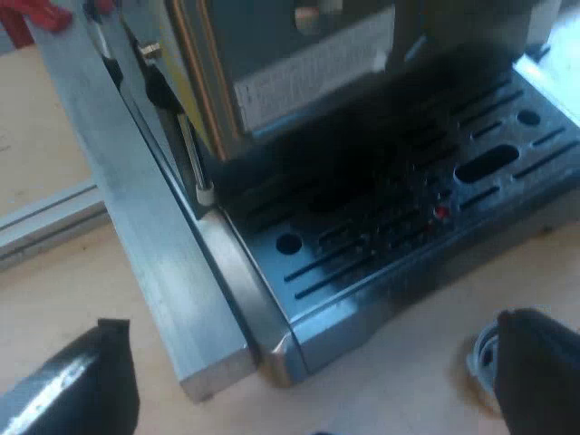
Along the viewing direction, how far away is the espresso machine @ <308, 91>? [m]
0.215 meters.
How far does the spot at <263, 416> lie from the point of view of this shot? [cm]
The camera is 39.4 centimeters from the spot at <263, 416>.
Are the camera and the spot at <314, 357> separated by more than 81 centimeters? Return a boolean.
False
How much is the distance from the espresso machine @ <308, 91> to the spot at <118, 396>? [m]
Around 0.142 meters.
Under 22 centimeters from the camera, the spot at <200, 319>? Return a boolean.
False
